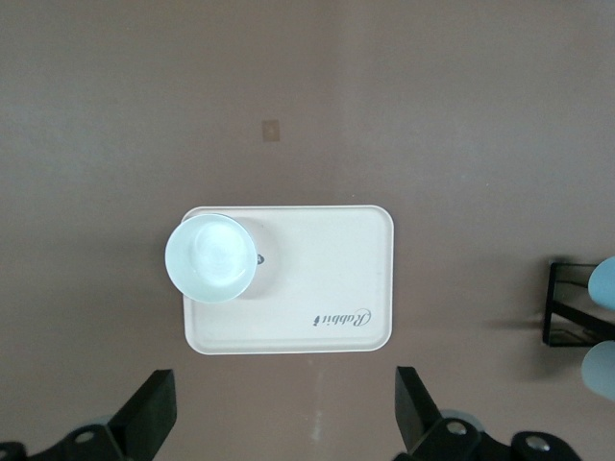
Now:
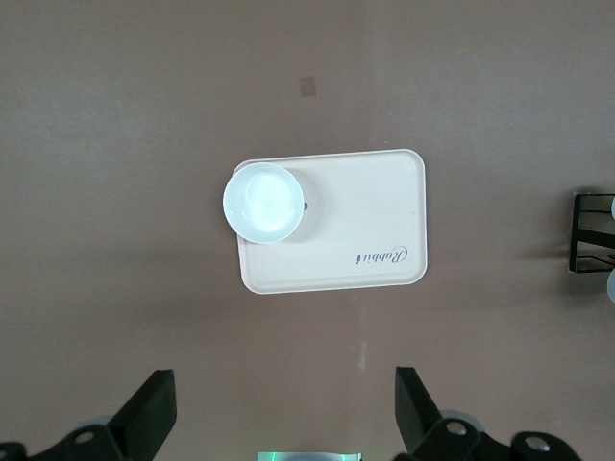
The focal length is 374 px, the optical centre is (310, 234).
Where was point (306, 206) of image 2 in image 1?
[261, 260]
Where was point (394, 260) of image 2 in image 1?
[356, 324]
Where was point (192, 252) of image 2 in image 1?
[131, 303]
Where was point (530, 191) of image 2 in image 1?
[505, 257]
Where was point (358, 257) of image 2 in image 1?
[317, 319]
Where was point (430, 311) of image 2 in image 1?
[393, 380]
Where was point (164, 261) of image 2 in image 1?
[98, 312]
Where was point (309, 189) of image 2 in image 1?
[265, 243]
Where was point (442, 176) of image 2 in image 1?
[412, 235]
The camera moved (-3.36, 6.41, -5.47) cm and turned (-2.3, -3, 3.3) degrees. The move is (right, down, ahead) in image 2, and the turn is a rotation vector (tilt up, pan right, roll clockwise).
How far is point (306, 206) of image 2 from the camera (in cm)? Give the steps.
In image 1: (261, 260)
Lens distortion: small
Without the rotation = (261, 260) rotated by (2.3, 3, -3.3) degrees = (282, 247)
Shift in y = 247 - 206 = 41 px
Pixels from centre = 247 - 234 = 13 px
Depth = (focal length * move down - pixels from centre * move ahead) / shift = (374 * 6.41 - 13 * (-5.47)) / 41 = (2397.34 - (-71.11)) / 41 = 2468.45 / 41 = 60.2 cm
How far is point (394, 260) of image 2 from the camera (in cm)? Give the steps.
In image 1: (356, 324)
Lens distortion: small
Without the rotation = (356, 324) rotated by (2.3, 3, -3.3) degrees = (380, 306)
Shift in y = 306 - 260 = 46 px
Pixels from centre = 306 - 234 = 72 px
Depth = (focal length * move down - pixels from centre * move ahead) / shift = (374 * 6.41 - 72 * (-5.47)) / 46 = (2397.34 - (-393.84)) / 46 = 2791.18 / 46 = 60.7 cm
